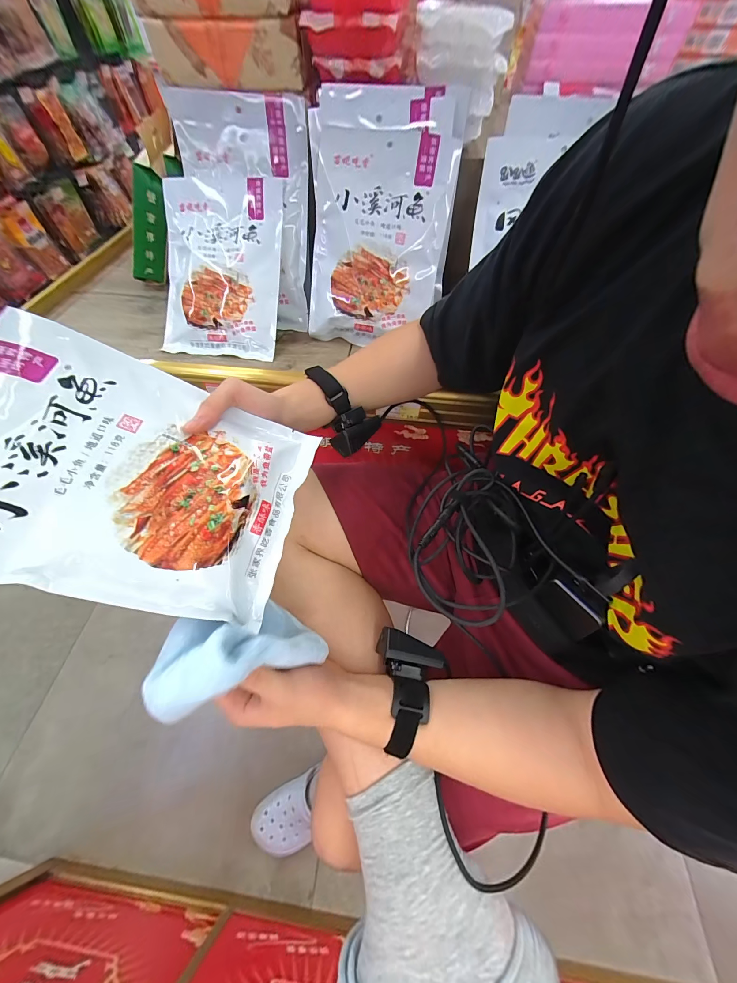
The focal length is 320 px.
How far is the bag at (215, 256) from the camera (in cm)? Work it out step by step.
Endpoints: (226, 172), (226, 356)
Actual span: about 31.1 cm
Span in pixels = 356 - 172 = 184 px
Distance = focal length * actual span / span in pixels = 320 * 31.1 / 184 = 54.1 cm
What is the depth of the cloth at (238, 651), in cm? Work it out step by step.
Endpoints: (143, 706), (318, 636)
Actual span: about 15.8 cm
Span in pixels = sqrt((318 - 143)^2 + (706 - 636)^2) = 188 px
Distance = focal length * actual span / span in pixels = 320 * 15.8 / 188 = 26.9 cm
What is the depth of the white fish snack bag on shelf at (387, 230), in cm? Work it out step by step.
Endpoints: (369, 85), (362, 346)
Actual span: about 40.0 cm
Span in pixels = sqrt((369 - 362)^2 + (346 - 85)^2) = 261 px
Distance = focal length * actual span / span in pixels = 320 * 40.0 / 261 = 49.0 cm
